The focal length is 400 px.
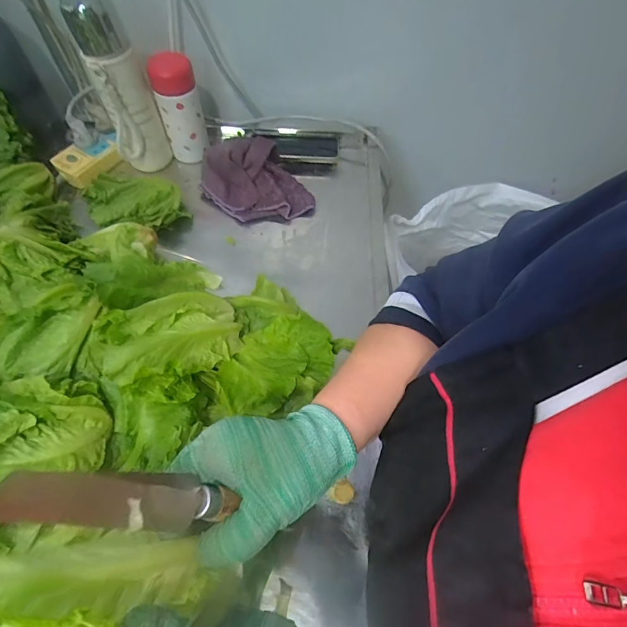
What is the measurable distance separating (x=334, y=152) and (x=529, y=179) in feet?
1.632

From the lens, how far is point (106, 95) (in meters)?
0.567

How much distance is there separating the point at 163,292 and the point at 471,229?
24.28 inches

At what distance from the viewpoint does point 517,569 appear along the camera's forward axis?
0.189 metres

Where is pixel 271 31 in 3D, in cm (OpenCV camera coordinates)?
(-7.4, -50.0, 71.1)

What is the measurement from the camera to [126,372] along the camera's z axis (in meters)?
0.397

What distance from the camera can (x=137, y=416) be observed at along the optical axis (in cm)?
42.7

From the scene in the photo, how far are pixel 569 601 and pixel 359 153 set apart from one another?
0.732 m

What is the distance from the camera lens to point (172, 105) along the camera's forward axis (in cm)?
62.0

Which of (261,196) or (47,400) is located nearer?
(47,400)

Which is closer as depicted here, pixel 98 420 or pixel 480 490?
pixel 480 490

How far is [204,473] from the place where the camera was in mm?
229

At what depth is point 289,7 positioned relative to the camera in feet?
2.118

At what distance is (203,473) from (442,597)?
141mm

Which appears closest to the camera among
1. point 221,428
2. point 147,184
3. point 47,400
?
point 221,428

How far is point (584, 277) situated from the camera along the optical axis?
0.662ft

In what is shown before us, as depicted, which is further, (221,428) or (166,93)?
(166,93)

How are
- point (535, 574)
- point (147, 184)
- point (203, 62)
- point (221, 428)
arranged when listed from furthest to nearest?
1. point (203, 62)
2. point (147, 184)
3. point (221, 428)
4. point (535, 574)

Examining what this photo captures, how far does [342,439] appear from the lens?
0.265 metres

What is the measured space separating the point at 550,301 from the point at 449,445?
101 millimetres

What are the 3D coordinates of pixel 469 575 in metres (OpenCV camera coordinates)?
(0.078, 0.131, 0.201)

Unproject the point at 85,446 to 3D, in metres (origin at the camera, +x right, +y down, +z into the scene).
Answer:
(-0.229, 0.134, 0.404)

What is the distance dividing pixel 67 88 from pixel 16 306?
49.3 cm
